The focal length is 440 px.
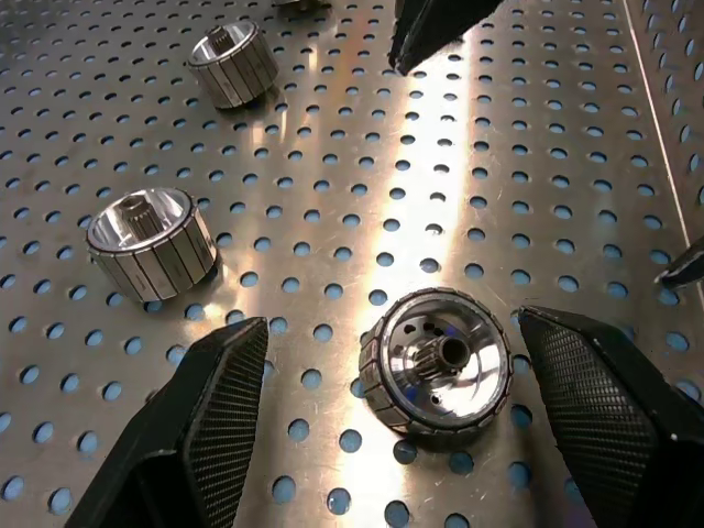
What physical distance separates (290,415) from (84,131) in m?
0.170

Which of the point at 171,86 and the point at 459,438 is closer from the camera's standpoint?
the point at 459,438

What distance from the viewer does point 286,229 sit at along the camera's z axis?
161 mm

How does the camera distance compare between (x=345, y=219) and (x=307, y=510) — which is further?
(x=345, y=219)

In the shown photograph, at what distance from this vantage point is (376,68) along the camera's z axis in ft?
0.694

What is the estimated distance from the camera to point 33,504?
115mm

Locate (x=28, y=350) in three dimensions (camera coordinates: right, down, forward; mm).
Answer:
(-105, 27, 140)

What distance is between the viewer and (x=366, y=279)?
14.8 cm

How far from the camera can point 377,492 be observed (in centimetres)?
11.1

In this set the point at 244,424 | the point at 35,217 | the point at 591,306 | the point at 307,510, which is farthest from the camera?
the point at 35,217

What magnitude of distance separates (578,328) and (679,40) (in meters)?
0.196

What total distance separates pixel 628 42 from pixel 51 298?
279mm

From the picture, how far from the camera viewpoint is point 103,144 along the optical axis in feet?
0.637

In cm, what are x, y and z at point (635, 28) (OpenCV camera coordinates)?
(14.3, -12.2, 21.5)

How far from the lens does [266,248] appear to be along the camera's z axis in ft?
0.520

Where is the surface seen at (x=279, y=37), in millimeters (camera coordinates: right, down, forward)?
(-38, -125, 231)

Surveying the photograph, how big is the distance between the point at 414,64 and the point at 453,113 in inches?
3.69

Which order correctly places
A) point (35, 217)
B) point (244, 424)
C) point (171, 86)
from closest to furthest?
1. point (244, 424)
2. point (35, 217)
3. point (171, 86)

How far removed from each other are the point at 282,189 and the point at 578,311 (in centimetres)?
11.5

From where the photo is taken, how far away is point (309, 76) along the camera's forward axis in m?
0.212

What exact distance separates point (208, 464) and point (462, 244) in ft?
0.368

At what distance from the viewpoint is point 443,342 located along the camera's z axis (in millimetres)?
104

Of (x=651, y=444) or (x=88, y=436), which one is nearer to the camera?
(x=651, y=444)
